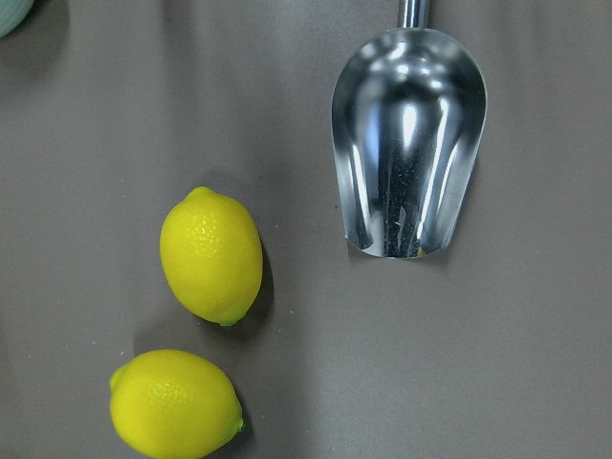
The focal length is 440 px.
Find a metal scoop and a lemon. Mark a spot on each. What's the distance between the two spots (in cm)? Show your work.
Metal scoop: pixel (408, 105), depth ≈ 27.8 cm
Lemon: pixel (175, 405), depth ≈ 27.6 cm
Gap across the image ≈ 23.8 cm
Depth gap = 27.8 - 27.6 = 0.2 cm
Straight-line distance = √(gap across the image² + depth gap²) = √(23.8² + 0.2²) = 23.8 cm
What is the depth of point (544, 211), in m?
0.308
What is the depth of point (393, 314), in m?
0.319
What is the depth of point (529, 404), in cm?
30.8
